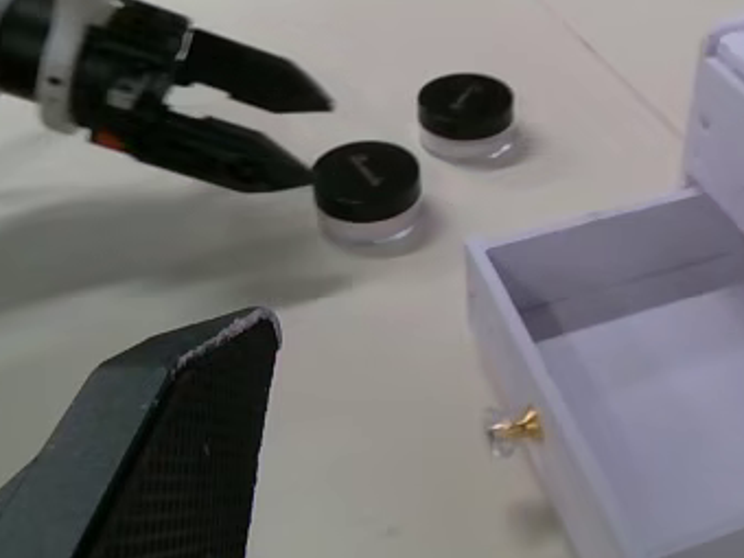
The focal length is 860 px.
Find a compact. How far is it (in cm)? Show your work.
Pixel: (364, 180)
Edges: (316, 193), (421, 193)
Size in the image = 421 - 316 = 105 px
Physical size: about 5.0 cm
Distance = focal length * physical size / size in the image = 860 * 5.0 / 105 = 41.0 cm
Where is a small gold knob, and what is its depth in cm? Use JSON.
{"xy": [508, 432], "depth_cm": 28.8}
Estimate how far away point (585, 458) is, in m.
0.26
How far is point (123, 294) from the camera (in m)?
0.39
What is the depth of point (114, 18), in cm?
37.0
